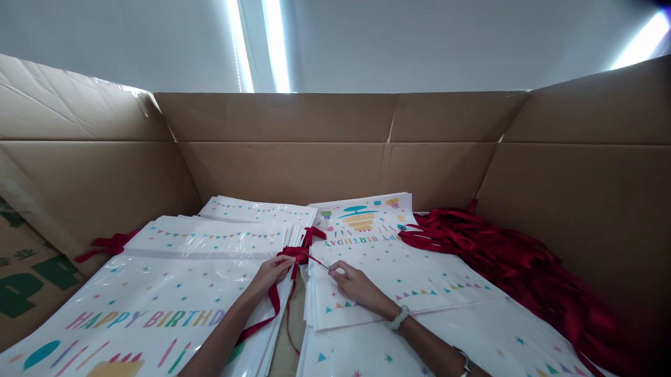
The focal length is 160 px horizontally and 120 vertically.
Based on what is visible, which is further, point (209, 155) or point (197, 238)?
point (209, 155)

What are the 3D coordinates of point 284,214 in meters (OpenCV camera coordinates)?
(-0.177, 0.121, 0.591)

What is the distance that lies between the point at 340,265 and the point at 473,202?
0.608m

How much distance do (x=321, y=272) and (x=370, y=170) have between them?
1.477 ft

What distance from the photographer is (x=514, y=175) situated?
565 mm

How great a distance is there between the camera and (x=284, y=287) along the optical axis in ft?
1.271

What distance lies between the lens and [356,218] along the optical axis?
67.5cm

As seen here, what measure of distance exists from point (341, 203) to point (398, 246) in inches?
10.96

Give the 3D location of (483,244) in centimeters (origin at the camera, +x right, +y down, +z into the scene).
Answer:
(42.8, 21.1, 47.0)

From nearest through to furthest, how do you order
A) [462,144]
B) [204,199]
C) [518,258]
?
[518,258] → [462,144] → [204,199]

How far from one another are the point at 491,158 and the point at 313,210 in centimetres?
65.9

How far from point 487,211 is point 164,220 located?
1.083 metres

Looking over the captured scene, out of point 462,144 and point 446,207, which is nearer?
point 462,144

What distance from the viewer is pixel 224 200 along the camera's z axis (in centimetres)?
62.8

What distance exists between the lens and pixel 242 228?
0.519 m

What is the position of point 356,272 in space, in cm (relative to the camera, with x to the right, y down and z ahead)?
(4.7, 23.2, 34.5)

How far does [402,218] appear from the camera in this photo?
26.09 inches

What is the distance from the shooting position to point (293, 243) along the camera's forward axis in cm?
47.9

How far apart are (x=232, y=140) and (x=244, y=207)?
0.316 metres

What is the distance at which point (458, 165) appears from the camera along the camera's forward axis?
0.584 m

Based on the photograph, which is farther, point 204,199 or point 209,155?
point 204,199

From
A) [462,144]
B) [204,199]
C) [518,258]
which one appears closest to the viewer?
[518,258]

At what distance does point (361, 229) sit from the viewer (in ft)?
2.072
